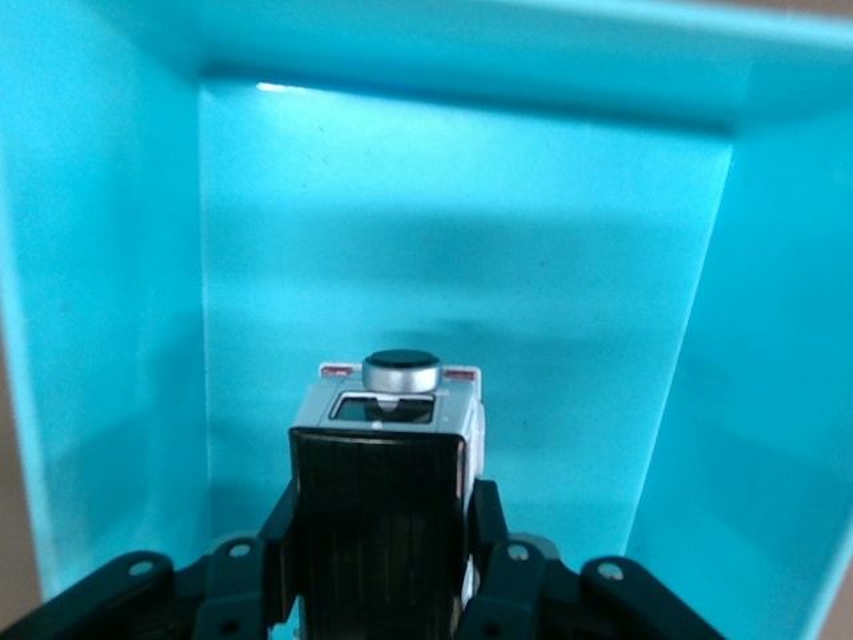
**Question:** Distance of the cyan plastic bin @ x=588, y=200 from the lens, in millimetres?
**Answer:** 219 millimetres

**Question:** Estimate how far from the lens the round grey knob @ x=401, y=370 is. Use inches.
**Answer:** 5.4 inches

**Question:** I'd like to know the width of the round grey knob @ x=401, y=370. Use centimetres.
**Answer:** 2.1 centimetres

